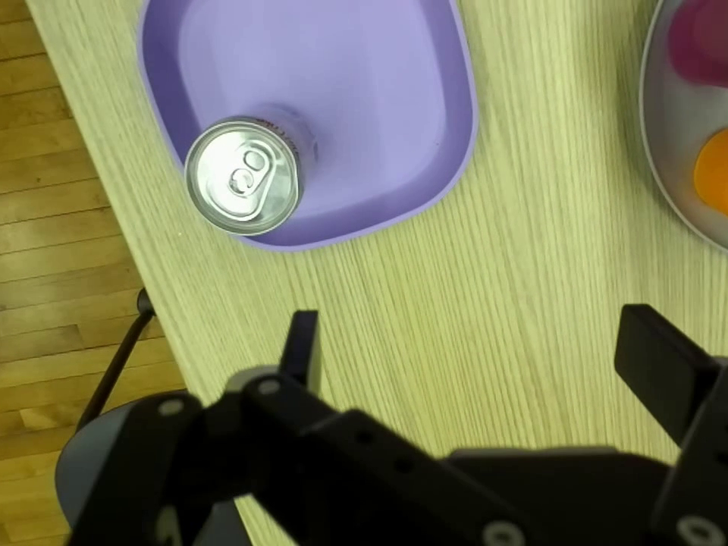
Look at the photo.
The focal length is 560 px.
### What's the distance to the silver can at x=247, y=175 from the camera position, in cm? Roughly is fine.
26

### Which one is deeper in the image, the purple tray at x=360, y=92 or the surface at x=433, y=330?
surface at x=433, y=330

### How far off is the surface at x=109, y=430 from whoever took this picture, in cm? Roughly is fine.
78

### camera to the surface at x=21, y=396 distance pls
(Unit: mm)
1283

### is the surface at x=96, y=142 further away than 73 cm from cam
nope

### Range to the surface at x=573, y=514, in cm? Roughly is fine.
8

